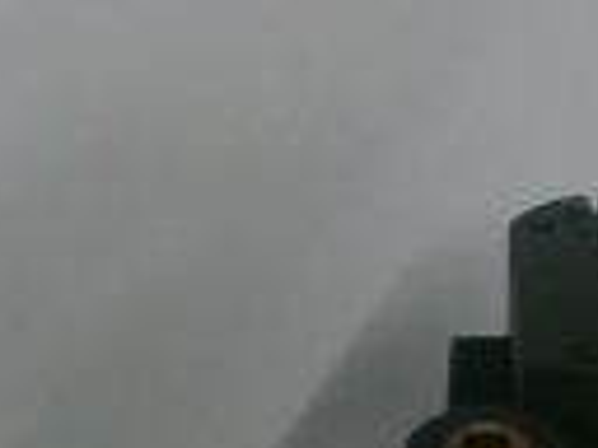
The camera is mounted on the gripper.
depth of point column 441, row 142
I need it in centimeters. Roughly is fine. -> about 13 centimeters
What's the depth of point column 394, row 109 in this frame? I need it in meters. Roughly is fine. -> about 0.14 meters
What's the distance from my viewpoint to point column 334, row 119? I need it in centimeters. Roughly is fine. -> about 14 centimeters
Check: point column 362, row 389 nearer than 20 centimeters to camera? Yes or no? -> yes
